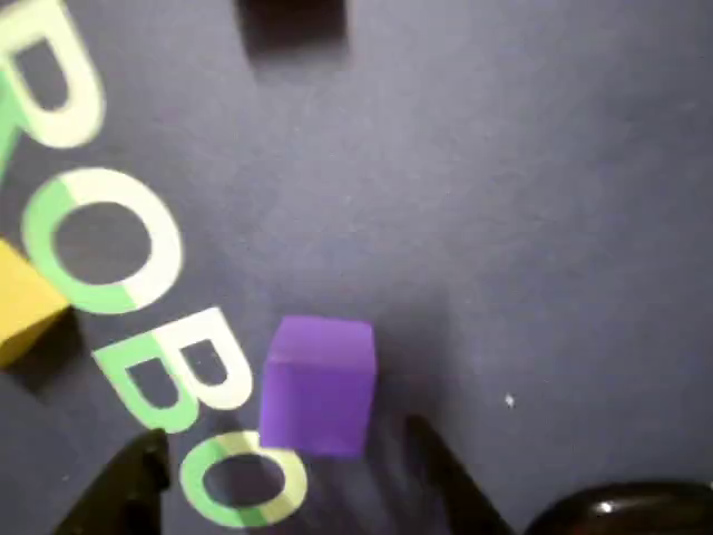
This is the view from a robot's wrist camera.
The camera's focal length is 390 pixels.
Please report how much more distance separates the camera from the spot at (245, 519) than from the spot at (614, 169). (in cm)
3.4 centimeters
What is the distance between the camera and the spot at (78, 85) in cm?
8.5 centimeters
Using depth, how far is the spot at (78, 85) from the spot at (533, 472) in cm?
16.0 centimeters
Depth to the spot at (204, 119), please. (in cm)
8.8 centimeters
